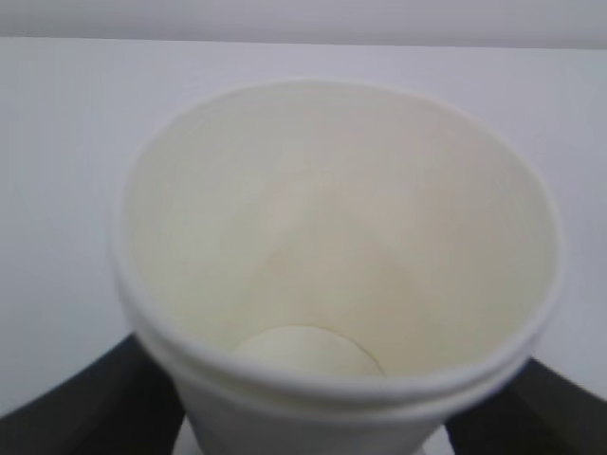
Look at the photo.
**Need the closer of the spot at pixel <578, 291> and the spot at pixel <80, 149> to the camera.**
The spot at pixel <578, 291> is nearer the lens.

**What's the camera depth reading for the spot at pixel <119, 28>?**
12.9 inches or so.

**Estimate depth: the spot at pixel <567, 275>.**
It's 7.1 inches away.

**In three-dimensional space, how far apart are the spot at pixel <64, 125> and the spot at pixel <578, 291>?**
Close to 9.3 inches.

**how far away is the spot at pixel <64, 125> from the camera in this shot**
9.0 inches.

